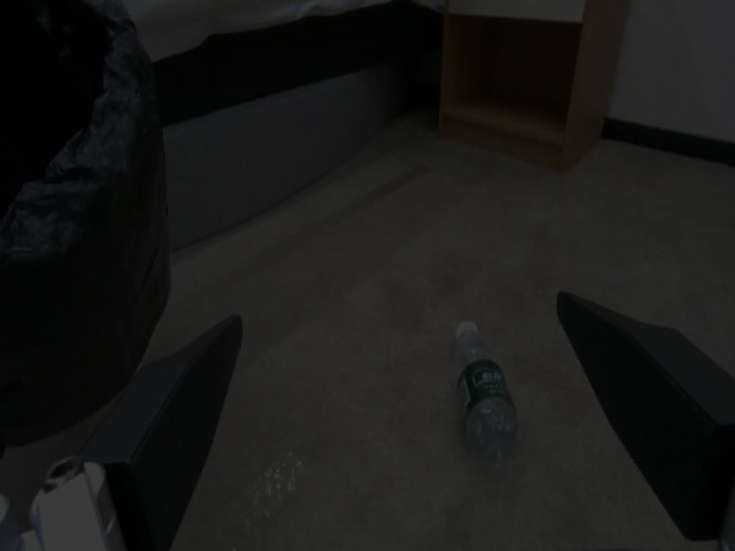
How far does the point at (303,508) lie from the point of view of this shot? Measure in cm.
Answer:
41.3
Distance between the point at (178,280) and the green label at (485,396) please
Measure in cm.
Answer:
55.9
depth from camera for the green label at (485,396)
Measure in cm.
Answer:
42.8
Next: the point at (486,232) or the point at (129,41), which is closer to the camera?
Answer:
point at (129,41)
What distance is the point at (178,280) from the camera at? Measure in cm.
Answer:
71.8
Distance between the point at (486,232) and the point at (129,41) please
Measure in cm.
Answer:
68.0
